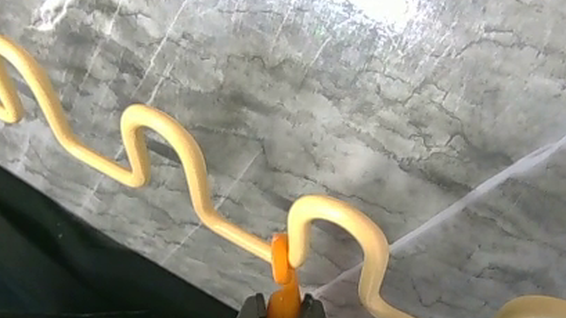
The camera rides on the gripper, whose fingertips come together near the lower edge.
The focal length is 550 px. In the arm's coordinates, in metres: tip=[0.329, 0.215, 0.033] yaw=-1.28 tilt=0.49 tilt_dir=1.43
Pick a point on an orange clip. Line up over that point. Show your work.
Orange clip: at (284, 306)
Going straight down, the gripper lands at: (317, 265)
Error right in the image ≈ 0.006 m, ignoring height (the point only appears left of the landing spot because of the viewpoint)
Error up in the image ≈ 0.012 m, ignoring height (the point only appears below the landing spot because of the viewpoint)
Image right, in the arm's axes = (cos(yaw), sin(yaw)) = (cos(-1.28), sin(-1.28)) = (0.287, -0.958)
Image up, in the arm's axes = (-sin(yaw), cos(yaw)) = (0.958, 0.287)
Move = error right × image right + error up × image up = 0.006 × (0.287, -0.958) + 0.012 × (0.958, 0.287) = (0.013, -0.002) m
New position = tip + move = (0.329, 0.215) + (0.013, -0.002) = (0.342, 0.213) m
Length of the move = √(0.013² + (-0.002)²) = 0.013 m
Already lined up (within 0.02 m)? 0.013 < 0.02, so yes
